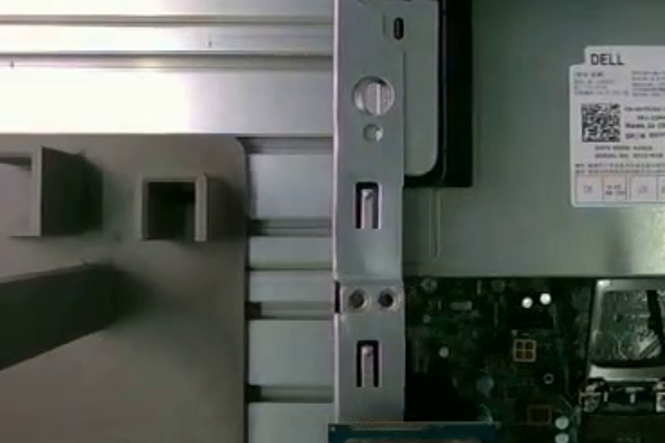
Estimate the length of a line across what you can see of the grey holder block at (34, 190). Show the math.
True size ≈ 3.5 cm
Opposite edges: (32, 154), (38, 237)
Apparent size = sqrt((38 - 32)^2 + (237 - 154)^2) = 83 px
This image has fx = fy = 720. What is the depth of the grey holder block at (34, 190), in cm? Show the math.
Depth = focal length * true size / apparent size = 720 * 3.5 / 83 = 30.4 cm
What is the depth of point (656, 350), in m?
0.327
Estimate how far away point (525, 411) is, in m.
0.326
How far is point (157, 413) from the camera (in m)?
0.335
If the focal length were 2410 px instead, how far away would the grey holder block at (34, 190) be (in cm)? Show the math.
Depth = focal length * true size / apparent size = 2410 * 3.5 / 83 = 101.6 cm
